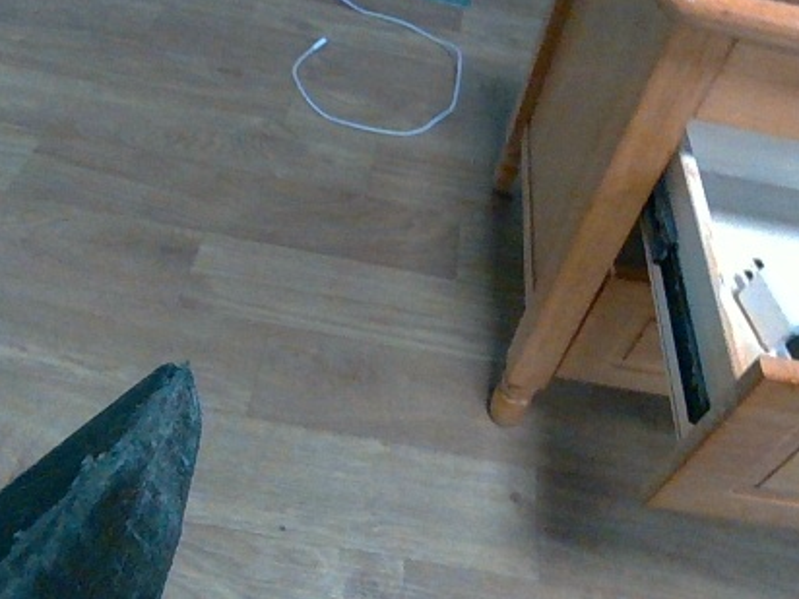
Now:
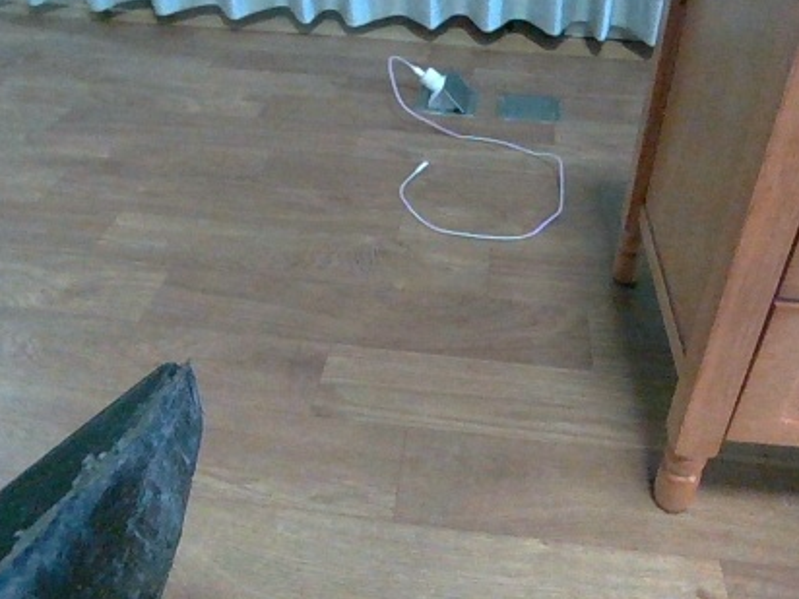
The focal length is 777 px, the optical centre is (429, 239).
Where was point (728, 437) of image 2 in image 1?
[557, 374]
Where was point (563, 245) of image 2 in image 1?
[449, 145]
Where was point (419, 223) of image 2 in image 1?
[309, 108]
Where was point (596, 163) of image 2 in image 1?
[496, 58]
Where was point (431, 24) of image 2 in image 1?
out of view
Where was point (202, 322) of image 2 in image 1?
[74, 197]
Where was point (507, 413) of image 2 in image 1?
[369, 317]
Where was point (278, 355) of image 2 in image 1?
[150, 239]
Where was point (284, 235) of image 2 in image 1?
[167, 107]
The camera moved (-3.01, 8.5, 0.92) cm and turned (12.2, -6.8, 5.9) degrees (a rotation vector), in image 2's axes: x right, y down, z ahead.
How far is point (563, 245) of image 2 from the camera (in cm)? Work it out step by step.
Same point in image 1: (449, 145)
Lens distortion: small
Corrected for the turn = (449, 145) rotated by (-12.2, 6.8, -5.9) degrees = (541, 305)
Shift in y = 305 - 245 = 60 px
Pixels from centre = 305 - 239 = 66 px
Depth = (focal length × move down - pixels from centre × move ahead) / shift = (777 × 8.5 - 66 × 0.92) / 60 = (6604.5 - 60.72) / 60 = 6543.78 / 60 = 109.1 cm
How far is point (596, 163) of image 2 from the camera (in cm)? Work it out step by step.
Same point in image 1: (496, 58)
Lens distortion: small
Corrected for the turn = (496, 58) rotated by (-12.2, 6.8, -5.9) degrees = (577, 214)
Shift in y = 214 - 163 = 51 px
Pixels from centre = 214 - 239 = -25 px
Depth = (focal length × move down - pixels from centre × move ahead) / shift = (777 × 8.5 - (-25) × 0.92) / 51 = (6604.5 - (-23)) / 51 = 6627.5 / 51 = 130.0 cm
